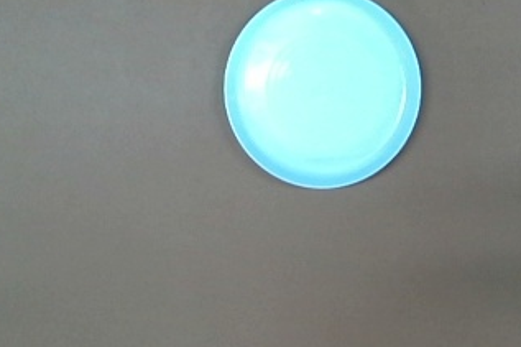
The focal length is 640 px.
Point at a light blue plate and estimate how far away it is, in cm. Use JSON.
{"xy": [322, 71], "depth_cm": 60.8}
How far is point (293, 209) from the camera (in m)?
0.636
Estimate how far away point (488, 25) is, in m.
0.602
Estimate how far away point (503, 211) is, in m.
0.628
